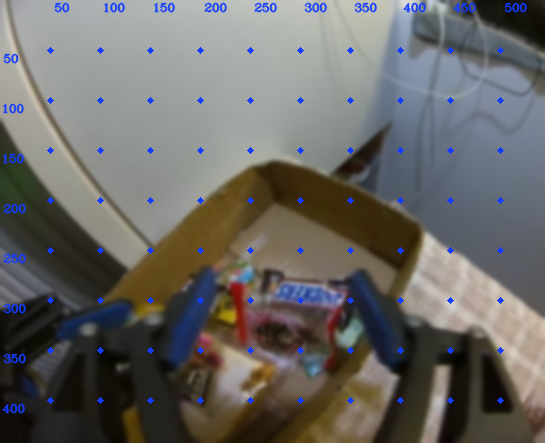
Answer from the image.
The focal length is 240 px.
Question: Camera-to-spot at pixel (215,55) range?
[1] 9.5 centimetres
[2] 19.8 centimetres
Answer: [2] 19.8 centimetres

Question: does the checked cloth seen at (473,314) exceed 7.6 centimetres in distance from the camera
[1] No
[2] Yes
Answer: [2] Yes

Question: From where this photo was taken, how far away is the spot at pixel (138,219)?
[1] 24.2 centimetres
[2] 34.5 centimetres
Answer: [1] 24.2 centimetres

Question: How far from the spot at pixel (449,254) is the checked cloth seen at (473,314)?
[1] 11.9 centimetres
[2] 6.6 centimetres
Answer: [2] 6.6 centimetres

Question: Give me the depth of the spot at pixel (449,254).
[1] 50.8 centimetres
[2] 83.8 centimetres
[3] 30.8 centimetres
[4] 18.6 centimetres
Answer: [4] 18.6 centimetres

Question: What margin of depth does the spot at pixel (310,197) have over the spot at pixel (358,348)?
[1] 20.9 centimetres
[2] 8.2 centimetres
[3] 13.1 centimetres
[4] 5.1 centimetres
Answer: [2] 8.2 centimetres

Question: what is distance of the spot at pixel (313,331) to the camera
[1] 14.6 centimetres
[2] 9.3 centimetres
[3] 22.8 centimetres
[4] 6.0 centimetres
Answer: [1] 14.6 centimetres

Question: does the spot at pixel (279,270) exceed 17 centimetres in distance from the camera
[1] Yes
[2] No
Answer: [1] Yes

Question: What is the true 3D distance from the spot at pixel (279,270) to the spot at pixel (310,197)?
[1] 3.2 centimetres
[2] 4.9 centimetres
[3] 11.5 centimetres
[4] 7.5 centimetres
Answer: [4] 7.5 centimetres

